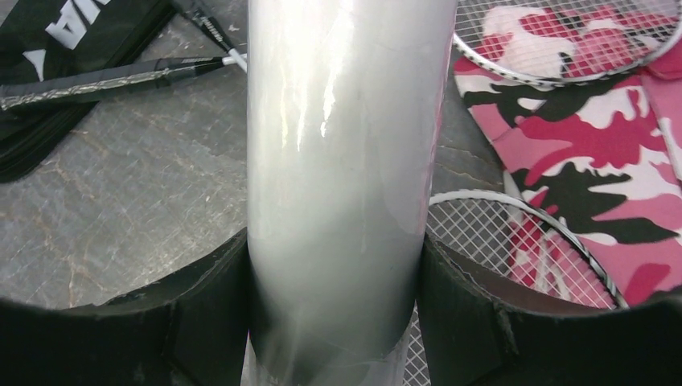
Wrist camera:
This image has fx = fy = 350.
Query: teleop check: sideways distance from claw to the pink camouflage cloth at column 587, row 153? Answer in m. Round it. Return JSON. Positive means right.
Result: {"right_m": 0.22}
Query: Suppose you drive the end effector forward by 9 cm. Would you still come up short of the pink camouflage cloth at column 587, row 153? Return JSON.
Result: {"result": true}
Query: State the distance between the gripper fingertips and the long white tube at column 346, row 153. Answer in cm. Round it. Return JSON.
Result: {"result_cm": 6}
